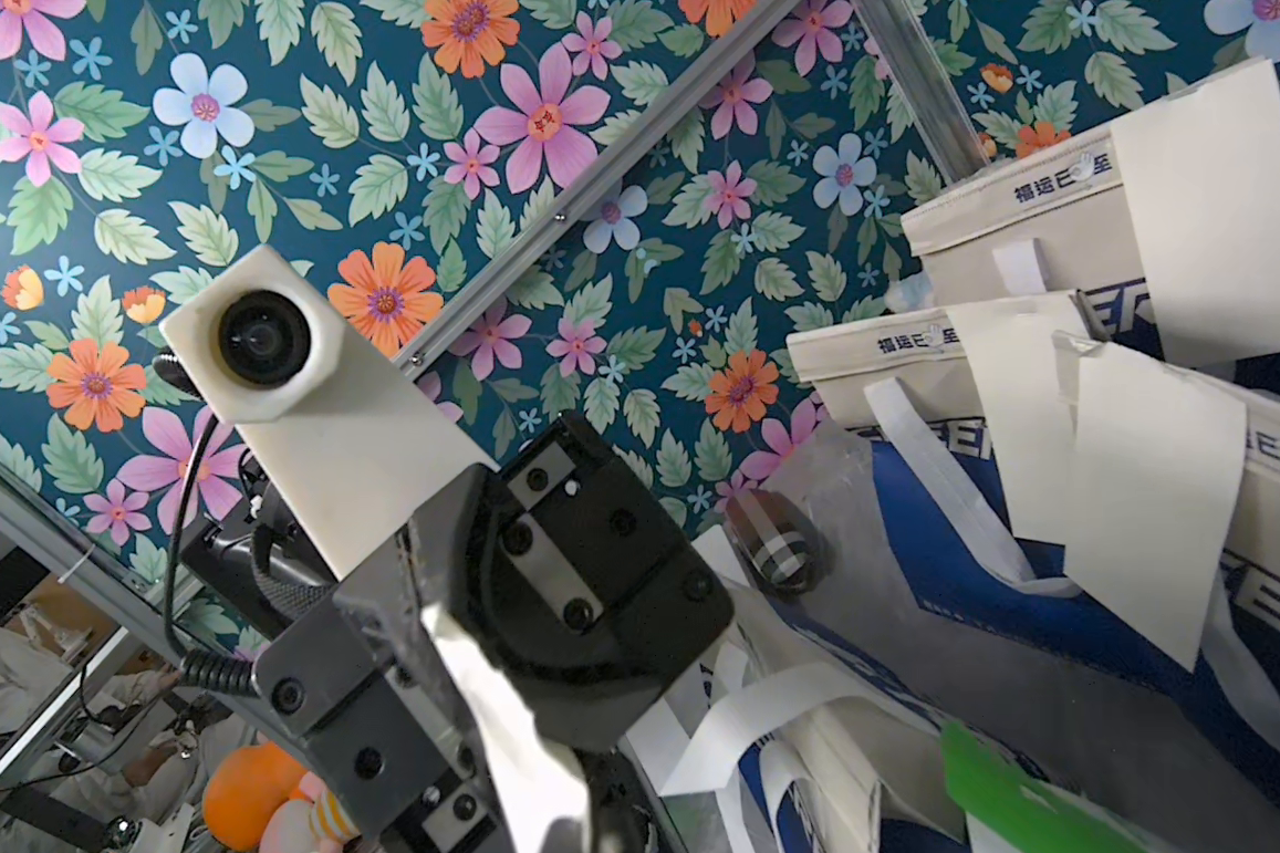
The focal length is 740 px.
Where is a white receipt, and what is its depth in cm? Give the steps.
Location: (1158, 426)
Opposite edges: (1068, 501), (1232, 514)
Size in the image = √((1232 − 1068)² + (514 − 501)²) = 165 px
Actual size ≈ 7.0 cm
Distance from the camera = focal length × actual size ÷ size in the image = 740 × 7.0 ÷ 165 = 31.4 cm
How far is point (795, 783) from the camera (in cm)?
34.5
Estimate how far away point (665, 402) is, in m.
0.928
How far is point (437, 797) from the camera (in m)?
0.168
